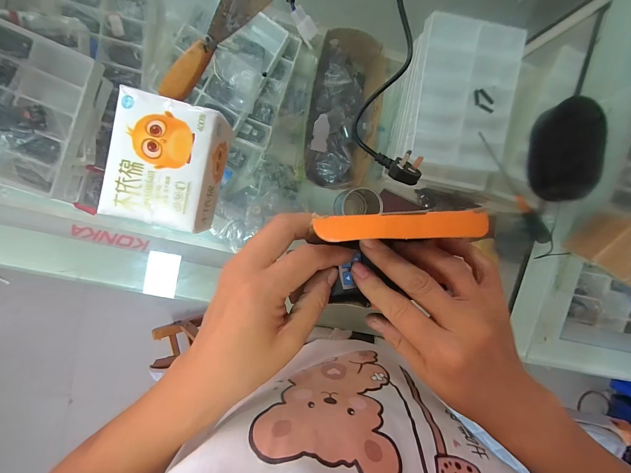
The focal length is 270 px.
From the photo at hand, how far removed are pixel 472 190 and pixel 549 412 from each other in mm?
434

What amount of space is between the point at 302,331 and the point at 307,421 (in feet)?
0.20

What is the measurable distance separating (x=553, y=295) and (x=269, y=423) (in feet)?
1.45

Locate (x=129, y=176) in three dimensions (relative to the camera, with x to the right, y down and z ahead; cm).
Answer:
(-16.4, -5.3, 23.4)

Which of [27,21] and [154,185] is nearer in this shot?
[154,185]

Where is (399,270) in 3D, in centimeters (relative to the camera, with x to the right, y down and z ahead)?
(5.4, 2.2, 17.3)

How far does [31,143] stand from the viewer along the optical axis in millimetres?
422

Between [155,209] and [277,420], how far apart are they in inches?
7.78

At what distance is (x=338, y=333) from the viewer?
340 mm

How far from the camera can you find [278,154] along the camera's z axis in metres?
0.61

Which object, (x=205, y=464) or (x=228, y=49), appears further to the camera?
(x=228, y=49)

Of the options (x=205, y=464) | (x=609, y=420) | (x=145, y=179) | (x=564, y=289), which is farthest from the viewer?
(x=609, y=420)

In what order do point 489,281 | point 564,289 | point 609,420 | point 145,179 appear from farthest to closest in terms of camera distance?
point 609,420 > point 564,289 > point 145,179 > point 489,281

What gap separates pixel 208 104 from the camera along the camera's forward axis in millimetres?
525

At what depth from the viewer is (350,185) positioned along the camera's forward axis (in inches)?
22.50

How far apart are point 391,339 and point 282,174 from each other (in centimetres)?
47.1

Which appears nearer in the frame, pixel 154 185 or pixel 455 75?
pixel 154 185

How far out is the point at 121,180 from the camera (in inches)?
9.18

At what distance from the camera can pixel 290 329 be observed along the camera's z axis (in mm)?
157

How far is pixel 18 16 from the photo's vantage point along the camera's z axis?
1.409 ft

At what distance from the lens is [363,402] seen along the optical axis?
19.0cm

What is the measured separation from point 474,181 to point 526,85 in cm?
19.6

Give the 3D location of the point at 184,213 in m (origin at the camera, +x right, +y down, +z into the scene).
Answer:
(-0.121, -0.021, 0.245)
